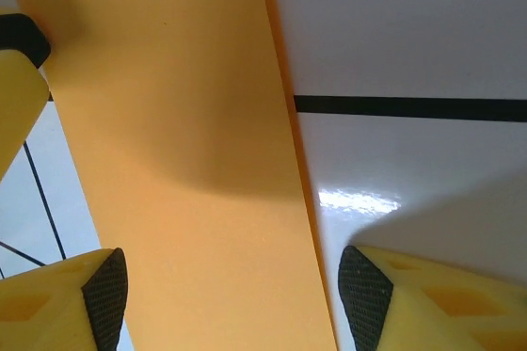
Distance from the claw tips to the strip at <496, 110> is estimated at 6.5 centimetres.
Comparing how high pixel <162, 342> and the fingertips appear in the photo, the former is lower.
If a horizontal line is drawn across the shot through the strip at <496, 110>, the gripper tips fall below it.
